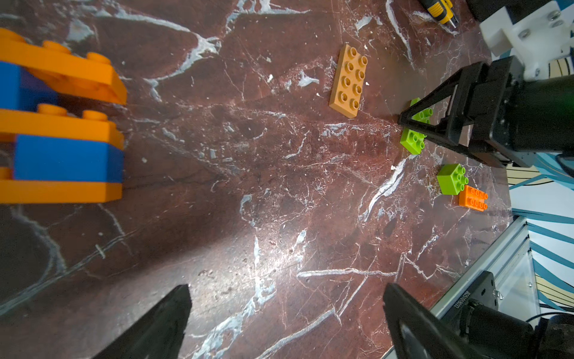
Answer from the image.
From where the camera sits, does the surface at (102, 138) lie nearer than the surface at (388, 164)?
yes
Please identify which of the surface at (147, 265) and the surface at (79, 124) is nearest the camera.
The surface at (79, 124) is closest.
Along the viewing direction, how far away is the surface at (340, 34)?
It's about 21.8 centimetres away.
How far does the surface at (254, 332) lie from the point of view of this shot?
16.7 centimetres.
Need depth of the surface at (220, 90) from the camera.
The depth is 15.9 centimetres.
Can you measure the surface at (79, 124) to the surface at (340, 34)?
23.5 centimetres or so.
